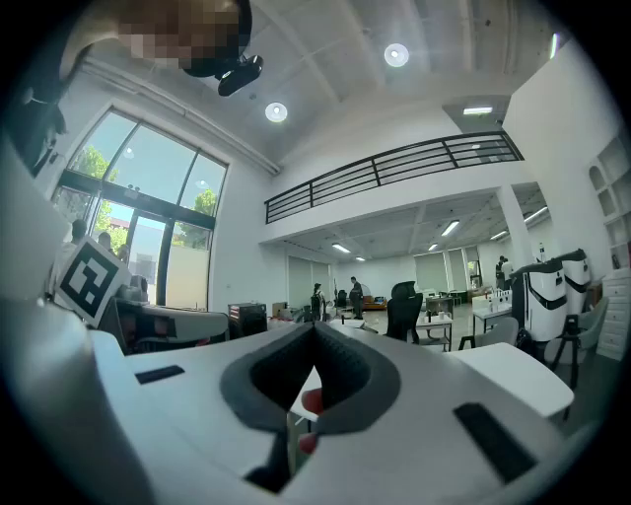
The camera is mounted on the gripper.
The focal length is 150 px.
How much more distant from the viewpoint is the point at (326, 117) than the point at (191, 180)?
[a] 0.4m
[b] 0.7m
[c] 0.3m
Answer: [b]
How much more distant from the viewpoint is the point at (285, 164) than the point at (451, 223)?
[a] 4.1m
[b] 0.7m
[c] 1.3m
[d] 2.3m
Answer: [c]
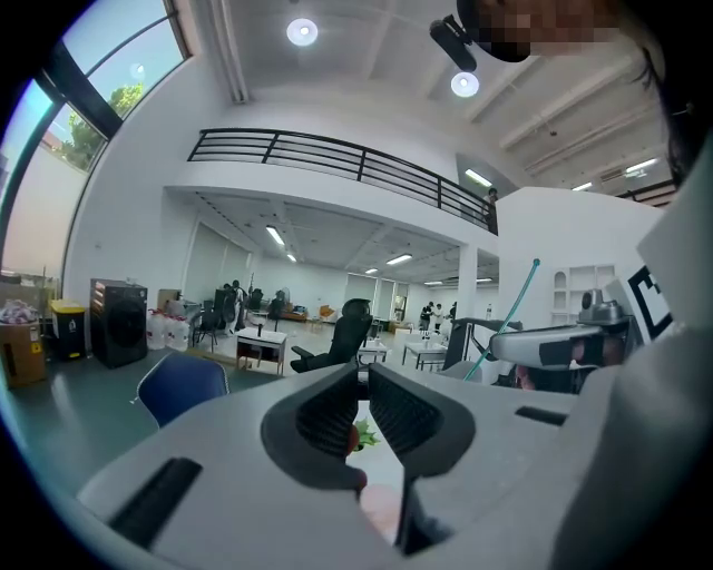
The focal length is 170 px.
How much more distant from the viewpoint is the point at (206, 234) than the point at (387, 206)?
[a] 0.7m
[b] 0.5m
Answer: [a]
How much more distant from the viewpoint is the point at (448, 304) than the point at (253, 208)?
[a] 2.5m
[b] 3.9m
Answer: [a]
